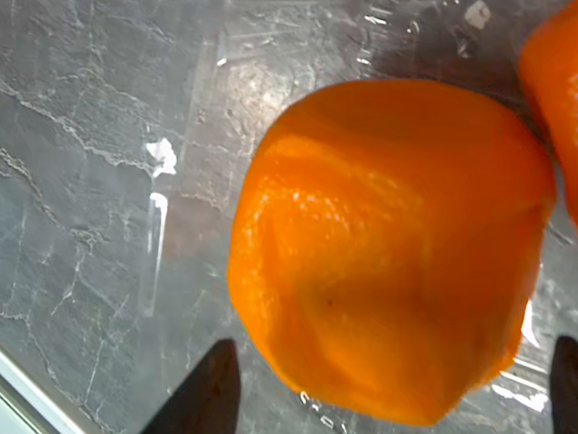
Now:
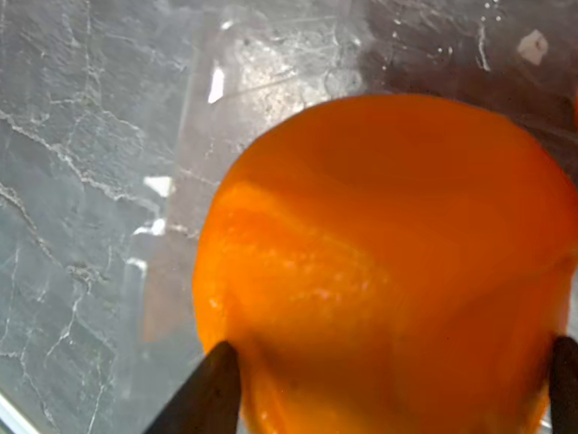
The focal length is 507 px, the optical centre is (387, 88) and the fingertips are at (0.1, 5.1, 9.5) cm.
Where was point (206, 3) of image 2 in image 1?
out of view
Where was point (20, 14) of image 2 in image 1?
out of view
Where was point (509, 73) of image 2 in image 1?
[459, 37]
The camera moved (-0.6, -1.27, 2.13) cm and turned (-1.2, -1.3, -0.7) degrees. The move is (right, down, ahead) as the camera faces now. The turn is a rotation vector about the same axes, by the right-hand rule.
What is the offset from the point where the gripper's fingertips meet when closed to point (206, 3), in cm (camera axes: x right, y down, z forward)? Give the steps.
Same point in image 1: out of view, so can't triangulate
Estimated depth ≈ 14.4 cm
Right of the camera = (x - centre x) × depth / focal length = (206 - 387) × 14.4 / 507 = -5.1 cm
Down from the camera = (y - centre y) × depth / focal length = (3 - 88) × 14.4 / 507 = -2.4 cm
From the fingertips = (right, down, depth) - fingertips = (-5.1, -2.4, 14.4) - (0.1, 5.1, 9.5) = (-5.2, -7.5, 4.9) cm
Between the fingers? no
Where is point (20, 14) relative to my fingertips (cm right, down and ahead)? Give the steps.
Same point in image 1: out of view, so can't triangulate
Estimated depth ≈ 16.2 cm
Right of the camera ≈ -11.8 cm
Down from the camera ≈ -2.2 cm
From the fingertips = (right, down, depth) - fingertips = (-11.8, -2.2, 16.2) - (0.1, 5.1, 9.5) = (-11.9, -7.3, 6.7) cm
Between the fingers? no
